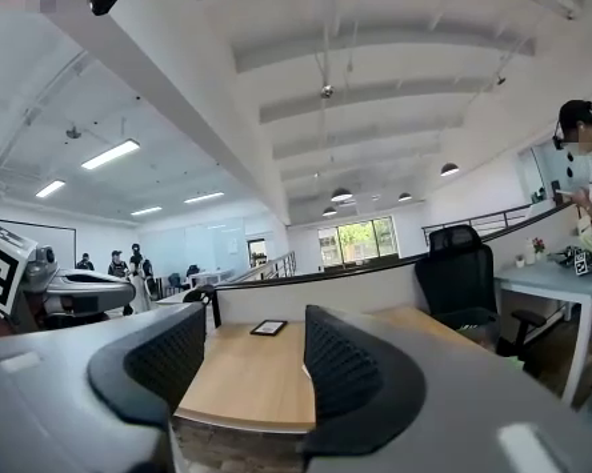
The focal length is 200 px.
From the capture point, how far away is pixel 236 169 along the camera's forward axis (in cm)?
213.4

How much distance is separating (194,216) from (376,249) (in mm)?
6119

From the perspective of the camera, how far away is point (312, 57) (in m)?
2.331

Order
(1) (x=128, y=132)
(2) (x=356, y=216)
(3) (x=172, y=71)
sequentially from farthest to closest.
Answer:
(2) (x=356, y=216) > (1) (x=128, y=132) > (3) (x=172, y=71)

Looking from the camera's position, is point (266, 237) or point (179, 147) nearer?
point (179, 147)

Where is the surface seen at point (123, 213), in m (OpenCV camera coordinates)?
(-5.518, -0.620, 4.999)

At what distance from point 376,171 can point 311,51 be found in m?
5.245

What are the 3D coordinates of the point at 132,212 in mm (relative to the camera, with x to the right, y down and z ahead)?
(-5269, -684, 5187)

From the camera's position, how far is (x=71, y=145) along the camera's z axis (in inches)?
85.78

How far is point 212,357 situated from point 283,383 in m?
0.383

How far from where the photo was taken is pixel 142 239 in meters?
5.679

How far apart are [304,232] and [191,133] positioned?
228.15 inches

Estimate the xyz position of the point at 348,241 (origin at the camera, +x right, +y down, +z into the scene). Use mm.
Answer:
(1765, 189, 6861)

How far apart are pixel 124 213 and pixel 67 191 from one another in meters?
1.999

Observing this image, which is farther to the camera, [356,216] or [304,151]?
[356,216]

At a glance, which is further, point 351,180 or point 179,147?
point 351,180

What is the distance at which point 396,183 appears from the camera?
6.896 meters

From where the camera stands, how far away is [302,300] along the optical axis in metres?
1.269

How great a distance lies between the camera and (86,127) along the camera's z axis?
6.502ft

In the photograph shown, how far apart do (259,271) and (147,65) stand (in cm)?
239.6

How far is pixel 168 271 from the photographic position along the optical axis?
5632 millimetres

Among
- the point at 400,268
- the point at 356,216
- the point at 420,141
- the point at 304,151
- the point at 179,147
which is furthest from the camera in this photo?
the point at 356,216

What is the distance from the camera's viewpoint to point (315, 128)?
4287mm
